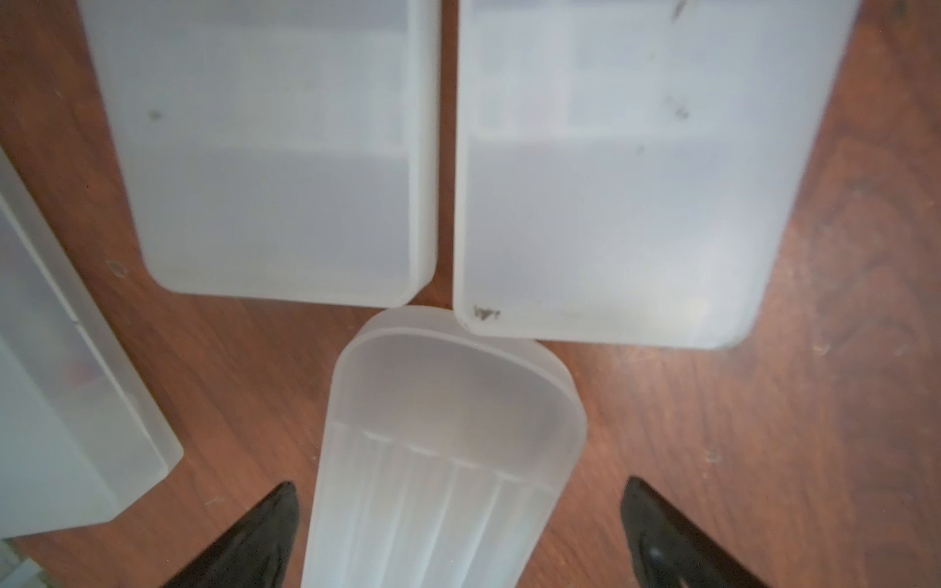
Do I correct left or right to get aligned with the white storage box @ 272,105? Answer: Left
Is 5cm more than the distance from the fingertips to the frosted case @ 638,113? Answer: No
what's the forward distance to the white storage box @ 272,105 from the fingertips along the gripper's axis Answer: 1.6cm
